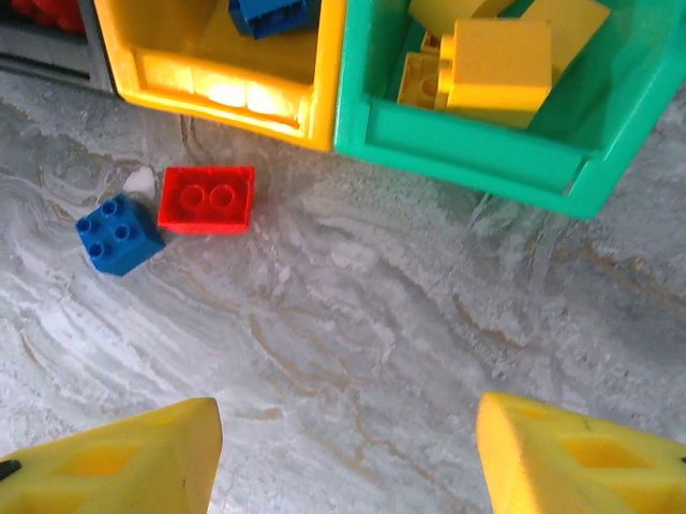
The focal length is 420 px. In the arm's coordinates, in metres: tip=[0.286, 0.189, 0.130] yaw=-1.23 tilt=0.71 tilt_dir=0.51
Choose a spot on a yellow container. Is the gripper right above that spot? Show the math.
Yellow container: at (179, 56)
Spot straight below the gripper: (382, 389)
Gap right in the picture ~ -0.089 m
Gap up in the picture ~ 0.160 m
Picture right, in the arm's axes = (cos(yaw), sin(yaw)) = (cos(-1.23), sin(-1.23)) = (0.334, -0.942)
Picture up, in the arm's axes = (-sin(yaw), cos(yaw)) = (0.942, 0.334)
Move = gap right * picture right + gap up * picture up = -0.089 * (0.334, -0.942) + 0.160 * (0.942, 0.334) = (0.121, 0.137) m
New position = tip + move = (0.286, 0.189) + (0.121, 0.137) = (0.407, 0.326) m
Length of the move = sqrt(0.121**2 + 0.137**2) = 0.183 m
Lined up (within 0.02 m)? 0.183 >= 0.02, so no
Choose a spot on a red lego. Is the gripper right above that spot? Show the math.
Red lego: at (206, 198)
Spot straight below the gripper: (382, 389)
Gap right in the picture ~ -0.084 m
Gap up in the picture ~ 0.096 m
Picture right, in the arm's axes = (cos(yaw), sin(yaw)) = (cos(-1.23), sin(-1.23)) = (0.334, -0.942)
Picture up, in the arm's axes = (-sin(yaw), cos(yaw)) = (0.942, 0.334)
Move = gap right * picture right + gap up * picture up = -0.084 * (0.334, -0.942) + 0.096 * (0.942, 0.334) = (0.062, 0.111) m
New position = tip + move = (0.286, 0.189) + (0.062, 0.111) = (0.348, 0.300) m
Length of the move = sqrt(0.062**2 + 0.111**2) = 0.127 m
Lined up (within 0.02 m)? 0.127 >= 0.02, so no
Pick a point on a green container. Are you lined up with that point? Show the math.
Green container: at (563, 165)
Spot straight below the gripper: (382, 389)
Gap right in the picture ~ 0.080 m
Gap up in the picture ~ 0.088 m
Picture right, in the arm's axes = (cos(yaw), sin(yaw)) = (cos(-1.23), sin(-1.23)) = (0.334, -0.942)
Picture up, in the arm's axes = (-sin(yaw), cos(yaw)) = (0.942, 0.334)
Move = gap right * picture right + gap up * picture up = 0.080 * (0.334, -0.942) + 0.088 * (0.942, 0.334) = (0.110, -0.046) m
New position = tip + move = (0.286, 0.189) + (0.110, -0.046) = (0.396, 0.143) m
Length of the move = sqrt(0.110**2 + (-0.046)**2) = 0.119 m
Lined up (within 0.02 m)? 0.119 >= 0.02, so no
